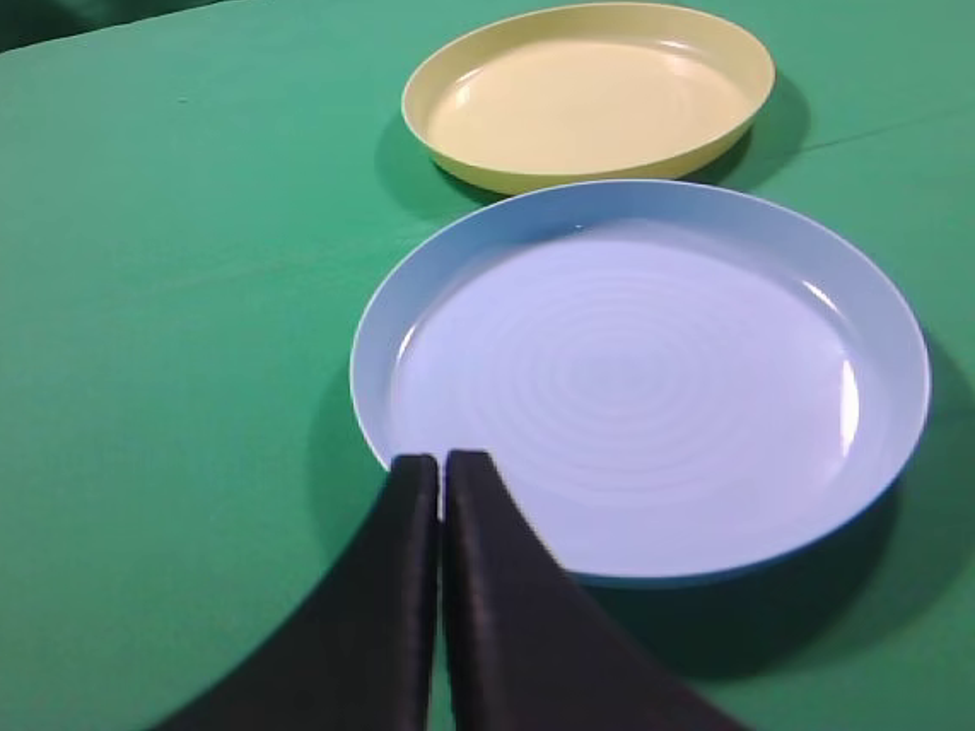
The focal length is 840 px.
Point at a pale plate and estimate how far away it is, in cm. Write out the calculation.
Pixel: (688, 376)
Edges: (425, 242), (872, 499)
Apparent size = √((872 - 425)² + (499 - 242)²) = 516 px
True size ≈ 19.1 cm
Depth = focal length · true size / apparent size = 840 · 19.1 / 516 = 31.1 cm
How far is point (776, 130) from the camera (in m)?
0.436
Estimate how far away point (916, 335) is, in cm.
27.6
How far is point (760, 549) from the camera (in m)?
0.241
